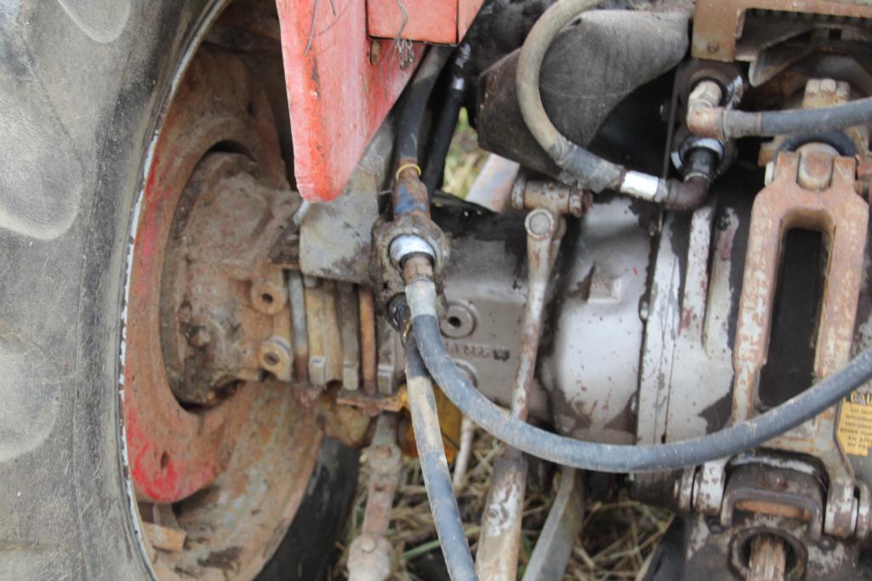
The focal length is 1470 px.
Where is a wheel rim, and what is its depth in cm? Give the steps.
Location: (243, 426)
Edge pixels: (200, 52), (213, 575)
Span in the image = sqrt((213 - 200)^2 + (575 - 52)^2) = 523 px
Actual span: about 52.6 cm
Depth = focal length * actual span / span in the image = 1470 * 52.6 / 523 = 147.8 cm
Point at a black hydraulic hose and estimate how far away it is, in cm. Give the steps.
Location: (446, 123)
Edge pixels: (430, 200), (466, 44)
Span in the image = sqrt((466 - 430)^2 + (200 - 44)^2) = 160 px
Actual span: about 15.8 cm
Depth = focal length * actual span / span in the image = 1470 * 15.8 / 160 = 145.2 cm
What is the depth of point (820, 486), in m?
1.339
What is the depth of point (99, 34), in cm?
113.6
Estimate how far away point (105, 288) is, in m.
1.185
